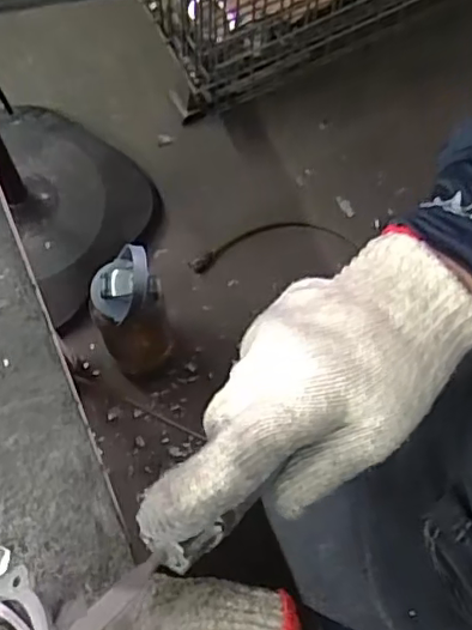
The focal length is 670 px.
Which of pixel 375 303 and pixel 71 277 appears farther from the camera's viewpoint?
pixel 71 277

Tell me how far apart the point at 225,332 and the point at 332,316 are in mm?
934

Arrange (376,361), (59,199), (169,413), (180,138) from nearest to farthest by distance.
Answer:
(376,361) < (169,413) < (59,199) < (180,138)

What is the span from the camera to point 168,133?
57.06 inches

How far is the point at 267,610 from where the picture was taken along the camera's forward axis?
27.1cm

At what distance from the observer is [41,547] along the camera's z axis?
35.9 centimetres

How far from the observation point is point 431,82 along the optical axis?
155.9cm

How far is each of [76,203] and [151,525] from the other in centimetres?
111.9

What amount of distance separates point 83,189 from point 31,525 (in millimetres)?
1032

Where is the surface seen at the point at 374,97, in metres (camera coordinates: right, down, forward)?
(0.287, -0.448, 1.511)

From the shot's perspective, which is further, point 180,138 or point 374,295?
point 180,138

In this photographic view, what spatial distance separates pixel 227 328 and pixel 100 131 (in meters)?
0.53

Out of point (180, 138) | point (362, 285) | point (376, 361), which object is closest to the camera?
point (376, 361)

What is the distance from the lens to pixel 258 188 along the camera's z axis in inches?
56.72

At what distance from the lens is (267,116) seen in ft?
4.72

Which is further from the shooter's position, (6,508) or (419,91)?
(419,91)

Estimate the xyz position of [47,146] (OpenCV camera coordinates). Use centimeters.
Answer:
(-36.1, -31.6, 131.0)

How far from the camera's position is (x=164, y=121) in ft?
4.75

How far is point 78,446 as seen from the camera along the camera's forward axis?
379mm

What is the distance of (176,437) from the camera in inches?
45.75

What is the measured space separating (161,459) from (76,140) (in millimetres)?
650

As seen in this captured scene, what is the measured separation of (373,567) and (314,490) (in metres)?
0.16

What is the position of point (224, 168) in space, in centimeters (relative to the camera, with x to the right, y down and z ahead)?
(-2.6, -29.4, 142.7)
